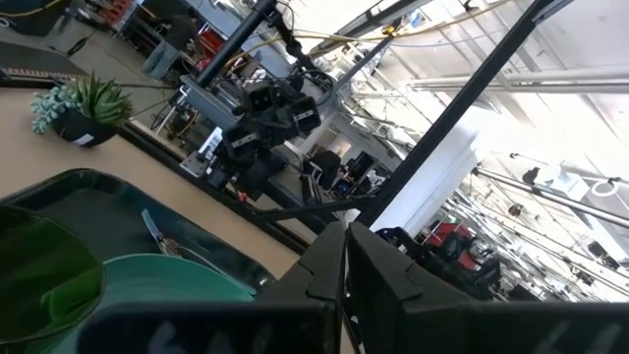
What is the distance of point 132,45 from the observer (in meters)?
5.112

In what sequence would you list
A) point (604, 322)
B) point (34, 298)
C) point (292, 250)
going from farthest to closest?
point (292, 250)
point (34, 298)
point (604, 322)

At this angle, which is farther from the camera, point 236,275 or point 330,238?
point 236,275

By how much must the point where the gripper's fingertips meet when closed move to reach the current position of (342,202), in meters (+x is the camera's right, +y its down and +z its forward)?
(0.059, 0.042, 0.776)

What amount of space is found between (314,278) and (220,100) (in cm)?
121.3

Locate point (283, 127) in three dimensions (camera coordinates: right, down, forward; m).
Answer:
(-0.060, -0.094, 0.567)

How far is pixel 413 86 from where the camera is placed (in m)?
4.852

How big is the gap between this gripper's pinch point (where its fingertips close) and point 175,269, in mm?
328

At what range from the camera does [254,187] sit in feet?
3.512

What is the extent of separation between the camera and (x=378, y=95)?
512.7 centimetres

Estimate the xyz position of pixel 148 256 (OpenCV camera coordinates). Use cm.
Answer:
(-18.7, 8.4, 35.0)

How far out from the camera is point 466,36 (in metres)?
3.559

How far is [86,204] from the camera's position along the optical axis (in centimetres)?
45.8

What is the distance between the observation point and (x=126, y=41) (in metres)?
5.099

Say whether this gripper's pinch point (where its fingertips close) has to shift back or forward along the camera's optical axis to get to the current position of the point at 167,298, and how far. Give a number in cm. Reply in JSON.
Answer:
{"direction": "forward", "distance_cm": 24.3}

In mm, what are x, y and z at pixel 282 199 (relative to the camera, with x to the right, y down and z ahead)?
(-121, 66, 1110)

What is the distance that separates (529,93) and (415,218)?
203.2 centimetres

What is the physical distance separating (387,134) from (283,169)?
13.176 feet

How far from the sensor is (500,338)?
0.117 feet

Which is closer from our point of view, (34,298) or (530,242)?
(34,298)

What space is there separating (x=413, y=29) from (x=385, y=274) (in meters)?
4.321

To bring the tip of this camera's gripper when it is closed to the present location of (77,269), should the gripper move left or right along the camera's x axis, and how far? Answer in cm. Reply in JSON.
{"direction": "left", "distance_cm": 16.5}

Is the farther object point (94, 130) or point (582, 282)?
point (582, 282)

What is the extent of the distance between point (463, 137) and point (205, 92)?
13.238 feet

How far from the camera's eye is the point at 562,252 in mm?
4674

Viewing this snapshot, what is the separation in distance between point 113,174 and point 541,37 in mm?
3574

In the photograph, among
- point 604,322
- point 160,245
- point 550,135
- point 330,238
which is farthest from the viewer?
point 550,135
